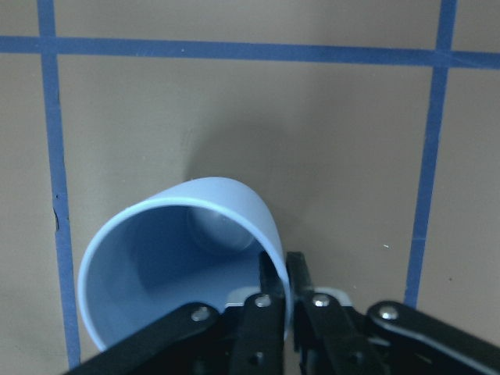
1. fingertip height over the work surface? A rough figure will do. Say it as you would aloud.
eighty-four millimetres
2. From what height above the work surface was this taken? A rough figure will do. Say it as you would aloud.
two hundred thirty millimetres
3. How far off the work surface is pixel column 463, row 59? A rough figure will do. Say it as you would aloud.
zero millimetres
